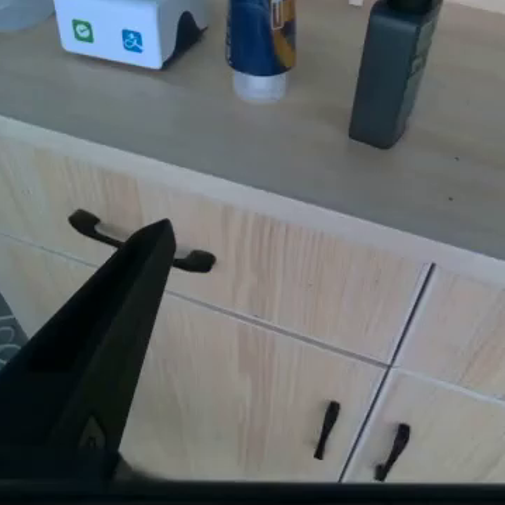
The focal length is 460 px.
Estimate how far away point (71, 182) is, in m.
0.361
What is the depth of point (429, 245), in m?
0.292
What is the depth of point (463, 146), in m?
0.376
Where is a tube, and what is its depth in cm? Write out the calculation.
Location: (258, 38)
Opposite edges: (227, 49), (296, 49)
Size in pixels = 296 − 227 = 69 px
Real size ≈ 5.4 cm
Distance from the camera = focal length × real size / size in pixels = 460 × 5.4 / 69 = 36.0 cm
